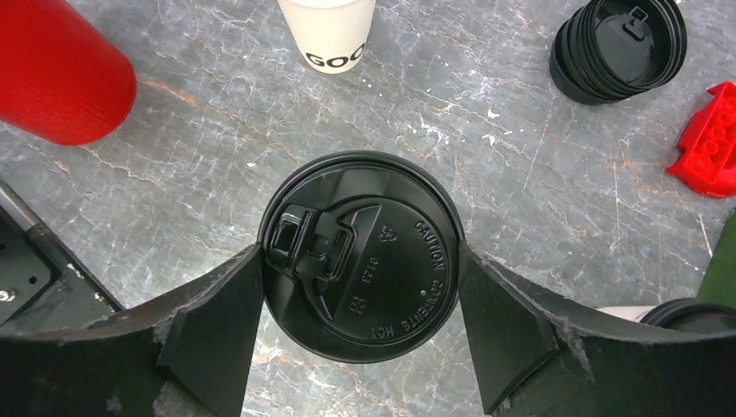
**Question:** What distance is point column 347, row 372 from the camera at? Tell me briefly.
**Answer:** The estimated depth of point column 347, row 372 from the camera is 0.311 m.

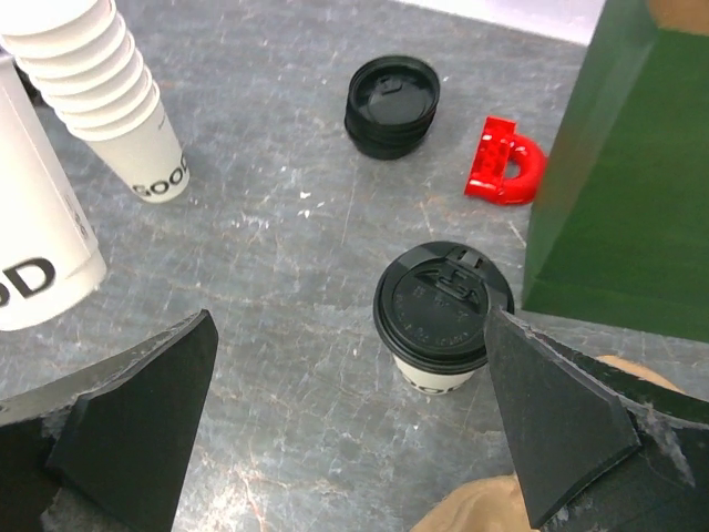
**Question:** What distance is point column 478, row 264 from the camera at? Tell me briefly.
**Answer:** The estimated depth of point column 478, row 264 from the camera is 0.309 m.

